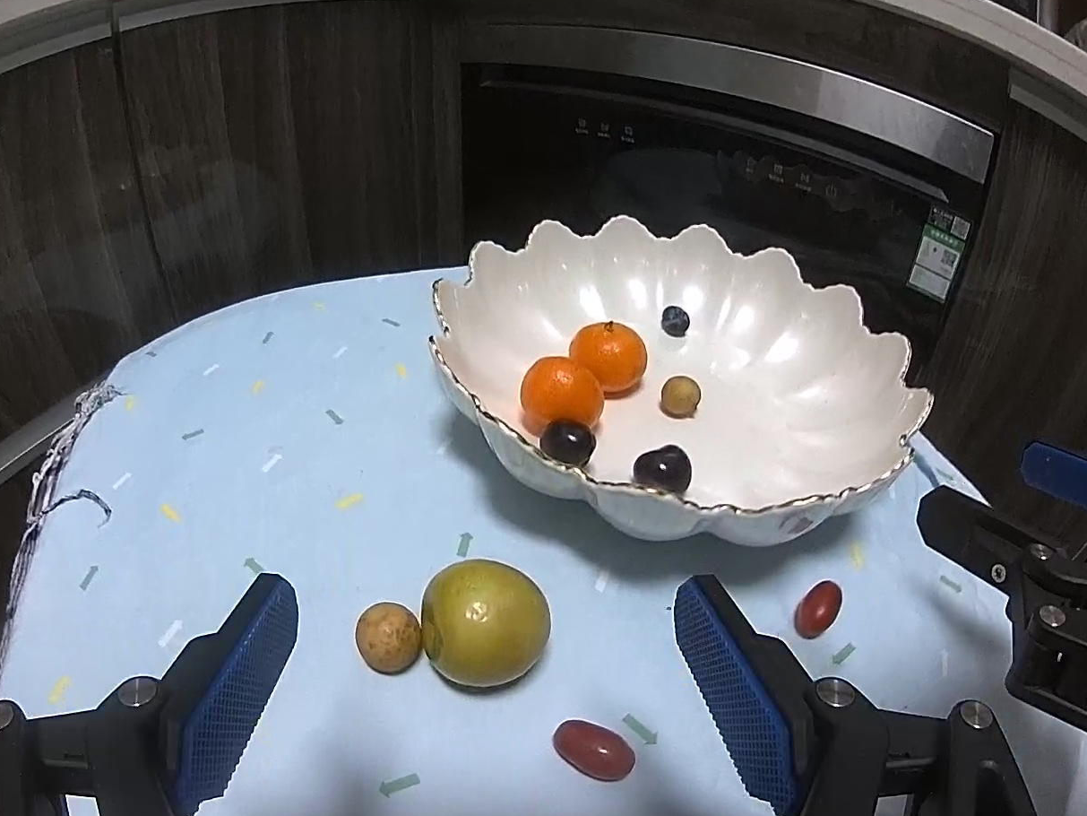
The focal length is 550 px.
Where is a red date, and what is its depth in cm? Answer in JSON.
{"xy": [817, 609], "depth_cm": 19.7}
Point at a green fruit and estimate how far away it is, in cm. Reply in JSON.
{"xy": [484, 617], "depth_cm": 17.5}
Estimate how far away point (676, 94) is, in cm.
43.8
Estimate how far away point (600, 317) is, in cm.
37.7
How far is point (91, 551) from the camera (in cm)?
23.1
